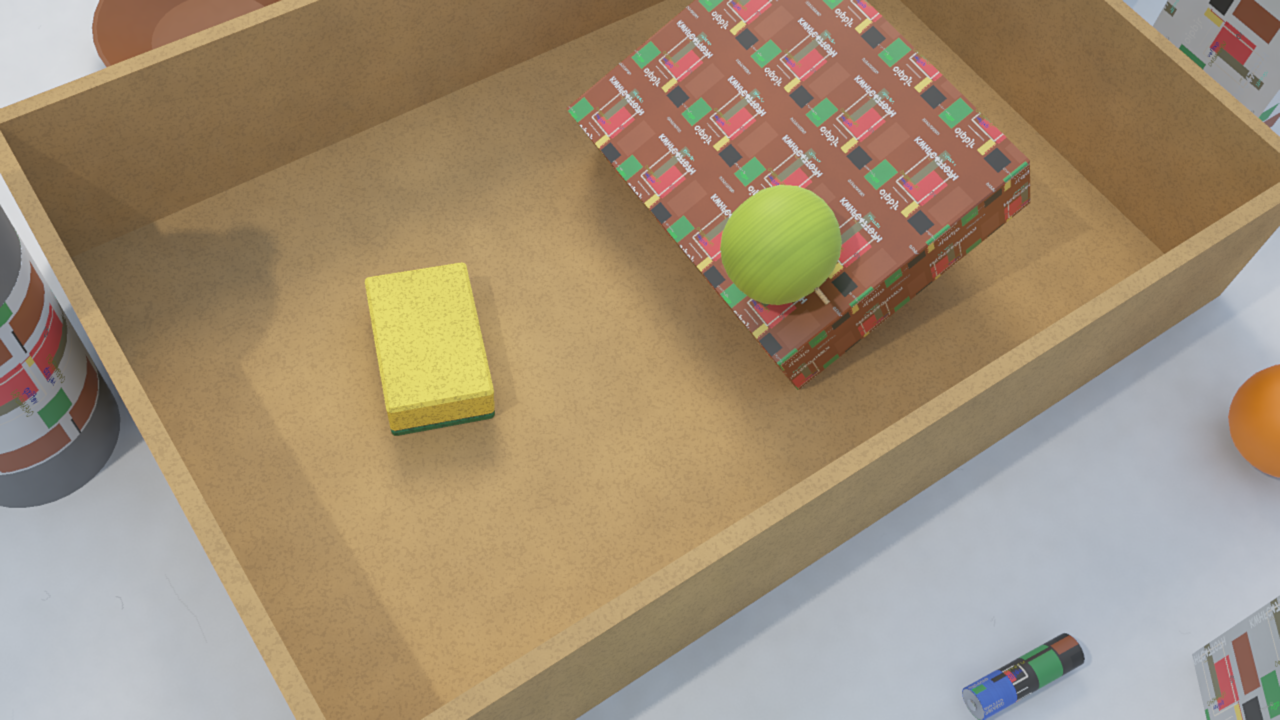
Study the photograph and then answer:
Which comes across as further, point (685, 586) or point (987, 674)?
point (987, 674)

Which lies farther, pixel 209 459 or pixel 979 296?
pixel 979 296

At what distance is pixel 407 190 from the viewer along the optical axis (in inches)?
30.52

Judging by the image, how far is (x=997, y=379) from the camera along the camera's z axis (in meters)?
0.598

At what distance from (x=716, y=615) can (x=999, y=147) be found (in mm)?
291

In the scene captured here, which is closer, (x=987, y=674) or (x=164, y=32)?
(x=987, y=674)

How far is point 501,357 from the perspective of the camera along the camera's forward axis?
71.9cm

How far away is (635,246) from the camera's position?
2.515ft

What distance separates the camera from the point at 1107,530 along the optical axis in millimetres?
695

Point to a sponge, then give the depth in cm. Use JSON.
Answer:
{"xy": [429, 349], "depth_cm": 68.2}

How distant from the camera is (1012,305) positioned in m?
0.766

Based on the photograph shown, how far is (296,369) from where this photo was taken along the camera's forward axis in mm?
704

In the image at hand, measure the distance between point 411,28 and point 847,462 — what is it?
388mm

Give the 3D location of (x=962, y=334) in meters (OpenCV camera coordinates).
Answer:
(0.196, -0.015, 0.752)

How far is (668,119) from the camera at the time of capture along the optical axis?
72.8 centimetres

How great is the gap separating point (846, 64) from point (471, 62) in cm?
25.2

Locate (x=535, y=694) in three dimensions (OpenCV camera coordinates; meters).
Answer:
(-0.045, 0.144, 0.531)

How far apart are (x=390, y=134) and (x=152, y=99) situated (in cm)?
16.0
